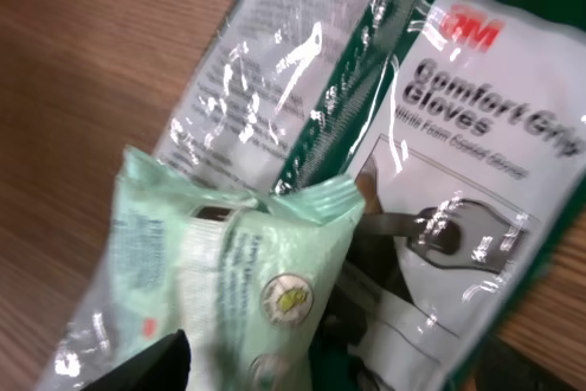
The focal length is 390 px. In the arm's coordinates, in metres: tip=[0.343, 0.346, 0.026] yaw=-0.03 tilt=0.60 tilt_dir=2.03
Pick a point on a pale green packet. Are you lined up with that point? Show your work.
Pale green packet: at (226, 256)
Spot straight below the gripper: (355, 333)
Offset right in the image ≈ -0.027 m
Offset up in the image ≈ 0.023 m
Image right, in the arm's axes = (cos(yaw), sin(yaw)) = (cos(-0.03), sin(-0.03)) = (1.000, -0.030)
Image up, in the arm's axes = (-sin(yaw), cos(yaw)) = (0.030, 1.000)
Move = offset right · image right + offset up · image up = -0.027 · (1.000, -0.030) + 0.023 · (0.030, 1.000) = (-0.026, 0.024) m
New position = tip + move = (0.343, 0.346) + (-0.026, 0.024) = (0.317, 0.370) m
Length of the move = √((-0.026)² + 0.024²) = 0.035 m
Lined up (within 0.02 m)? 0.035 ≥ 0.02, so no
